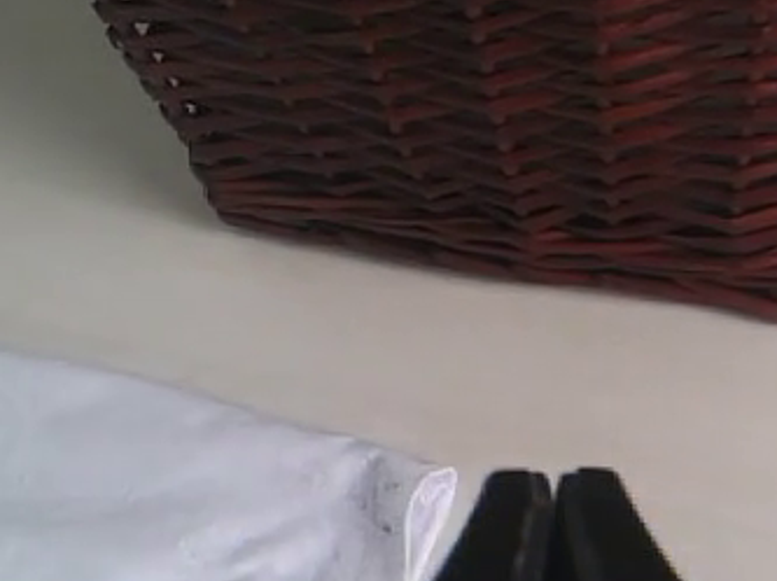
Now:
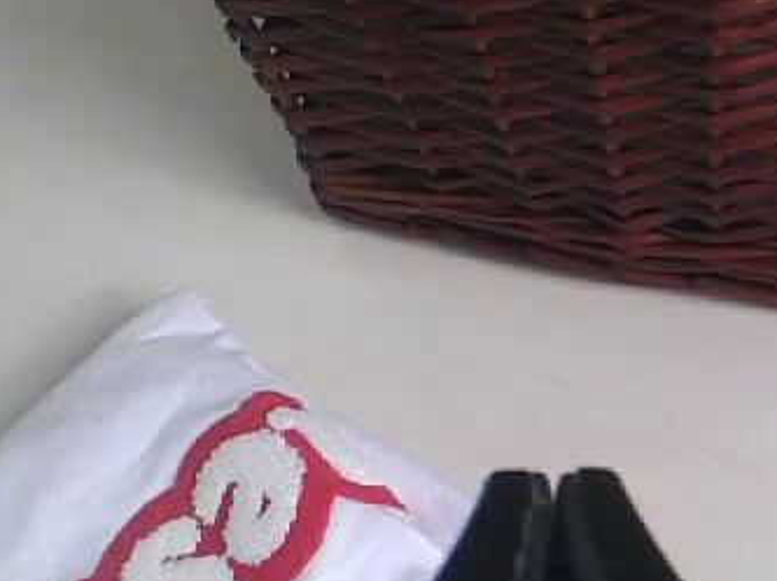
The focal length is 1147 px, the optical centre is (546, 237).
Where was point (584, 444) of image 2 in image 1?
[492, 443]
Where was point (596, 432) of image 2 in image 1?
[503, 433]
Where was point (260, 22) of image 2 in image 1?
[142, 28]
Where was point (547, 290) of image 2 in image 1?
[450, 291]
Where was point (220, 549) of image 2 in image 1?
moved
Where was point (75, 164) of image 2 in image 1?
out of view
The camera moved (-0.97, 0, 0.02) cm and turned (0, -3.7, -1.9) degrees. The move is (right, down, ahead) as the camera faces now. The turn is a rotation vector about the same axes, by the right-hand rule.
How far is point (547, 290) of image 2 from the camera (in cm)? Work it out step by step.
Same point in image 1: (450, 291)
Lens distortion: small
Without the rotation = (450, 291) rotated by (0, 3.7, 1.9) degrees = (523, 289)
Disparity in x = 523 - 547 = -24 px
Pixels from centre = 523 - 546 = -23 px
Depth = (focal length * move right - pixels from centre * move ahead) / disparity = (1147 * (-0.97) - (-23) * 0.02) / (-24) = (-1112.59 - (-0.46)) / (-24) = -1112.13 / (-24) = 46.3 cm
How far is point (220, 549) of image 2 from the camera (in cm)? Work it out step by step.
Same point in image 1: it moved, so can't triangulate
Depth: about 38.4 cm
